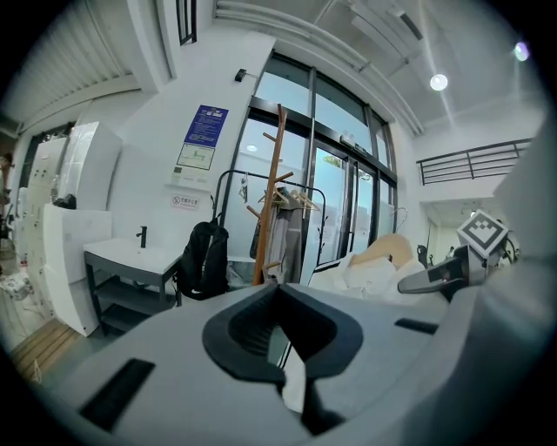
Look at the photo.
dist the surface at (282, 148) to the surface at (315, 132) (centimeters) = 61
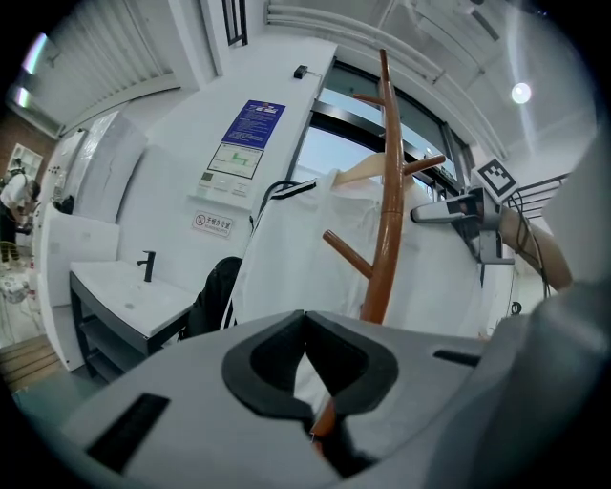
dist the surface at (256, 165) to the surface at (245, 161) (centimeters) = 7
